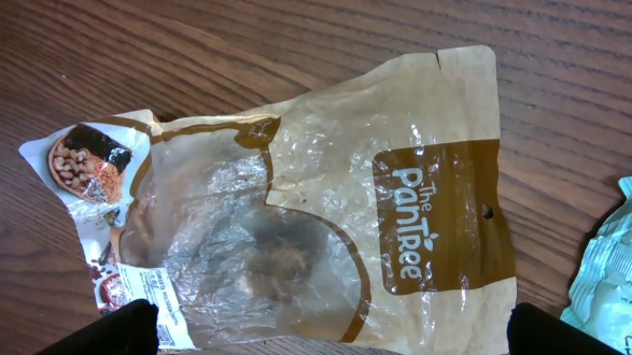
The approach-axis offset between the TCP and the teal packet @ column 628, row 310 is 0.04 m.
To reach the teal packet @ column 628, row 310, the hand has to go right.
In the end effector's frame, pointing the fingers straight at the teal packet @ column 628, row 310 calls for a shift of 0.12 m to the right and 0.04 m down.
